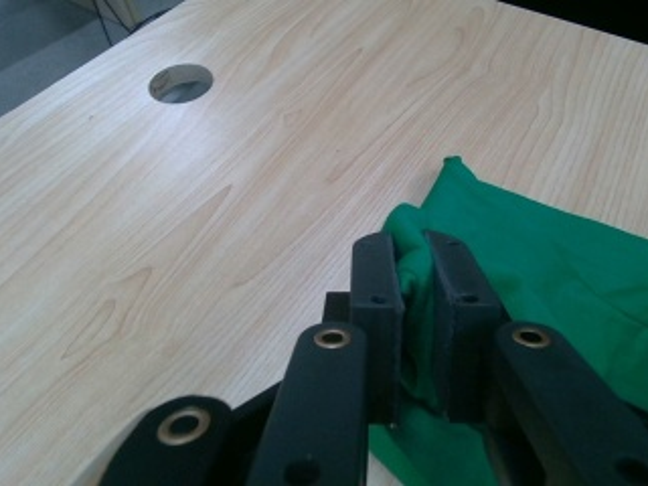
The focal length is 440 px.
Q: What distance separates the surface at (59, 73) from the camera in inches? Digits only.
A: 52.1
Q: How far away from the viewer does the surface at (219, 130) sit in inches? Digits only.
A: 12.7
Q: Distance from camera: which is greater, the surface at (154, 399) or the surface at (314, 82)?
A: surface at (314, 82)
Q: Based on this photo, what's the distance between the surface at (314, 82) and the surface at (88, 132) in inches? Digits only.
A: 6.7
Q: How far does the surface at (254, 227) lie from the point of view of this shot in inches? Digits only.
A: 10.7
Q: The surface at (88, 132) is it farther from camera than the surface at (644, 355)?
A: yes
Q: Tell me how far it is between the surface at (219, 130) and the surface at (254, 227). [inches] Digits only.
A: 3.7
